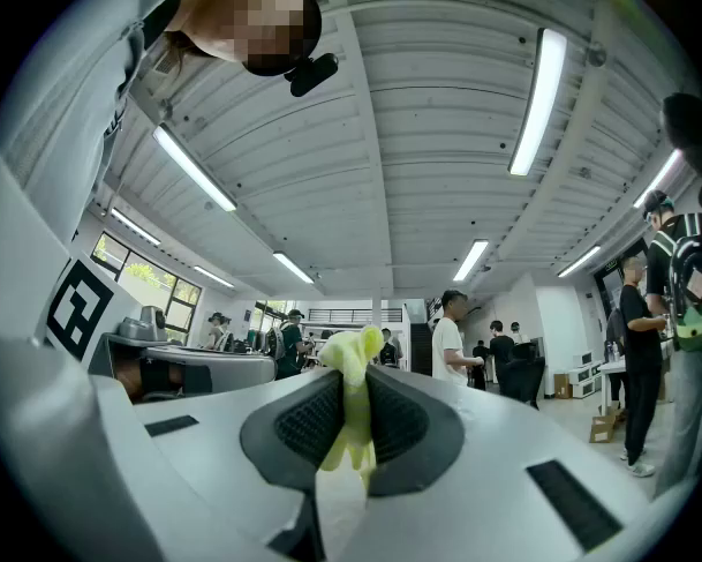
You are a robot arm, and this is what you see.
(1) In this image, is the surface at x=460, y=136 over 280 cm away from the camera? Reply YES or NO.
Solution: NO
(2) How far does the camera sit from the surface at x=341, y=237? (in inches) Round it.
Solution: 113 in
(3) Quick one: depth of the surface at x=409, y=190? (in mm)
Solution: 1917 mm
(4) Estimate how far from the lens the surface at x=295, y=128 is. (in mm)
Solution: 1316 mm
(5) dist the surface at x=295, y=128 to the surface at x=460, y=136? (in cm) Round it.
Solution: 158 cm
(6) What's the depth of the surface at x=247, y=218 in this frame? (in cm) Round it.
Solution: 234 cm
